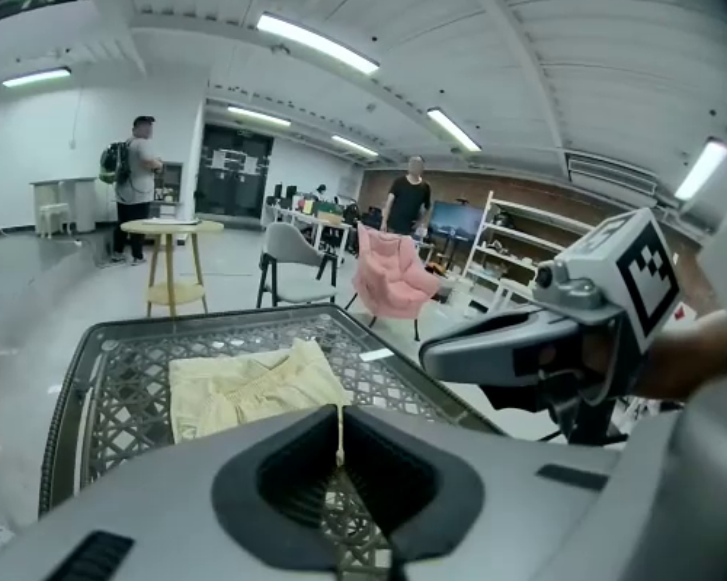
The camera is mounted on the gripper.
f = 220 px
Is the spot at pixel column 505, row 381 less than 0.28 meters away from where the picture was taken?
Answer: Yes
How distant is the spot at pixel column 313, row 170 from the spot at pixel column 294, row 100 in m?
Answer: approx 2.04 meters
How much is the distance from the spot at pixel column 179, row 182 to the spot at pixel column 242, row 204 in m?
Answer: ~2.55 meters
Which is at a greater distance from the camera, the spot at pixel column 242, row 204 or the spot at pixel column 218, row 421?
Answer: The spot at pixel column 242, row 204 is further.
